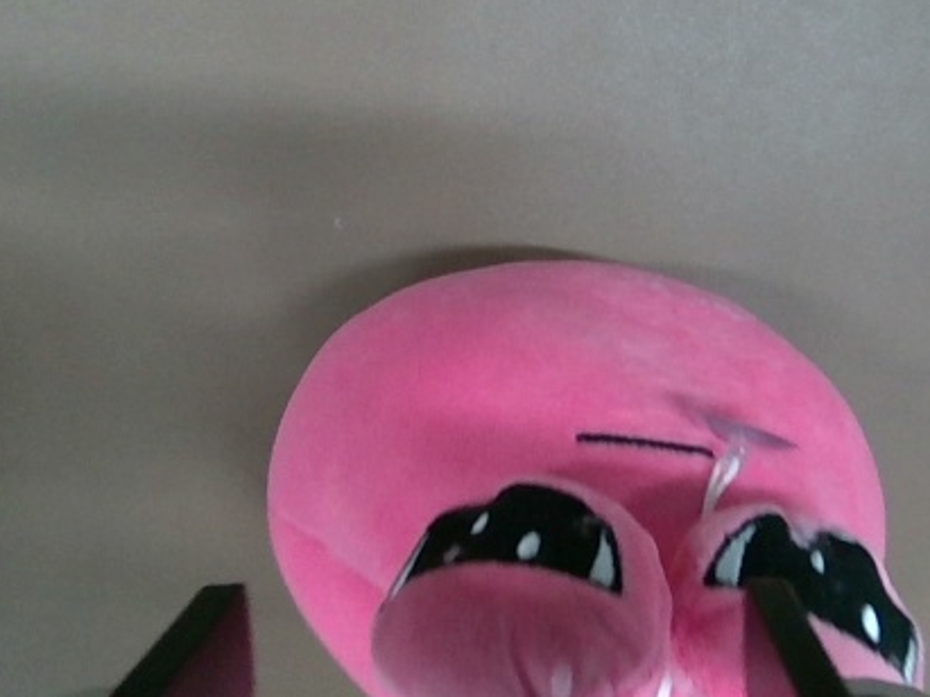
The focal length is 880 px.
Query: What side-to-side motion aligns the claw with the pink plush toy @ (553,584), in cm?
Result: 1.0 right
